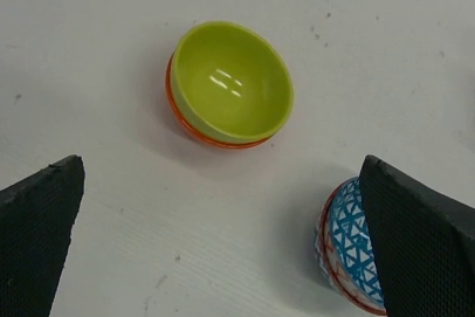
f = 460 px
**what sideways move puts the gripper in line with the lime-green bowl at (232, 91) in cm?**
right 0.1 cm

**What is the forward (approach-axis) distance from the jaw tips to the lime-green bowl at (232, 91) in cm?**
21.8 cm

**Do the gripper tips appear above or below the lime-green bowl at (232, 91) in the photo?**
below

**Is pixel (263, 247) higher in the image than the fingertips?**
no

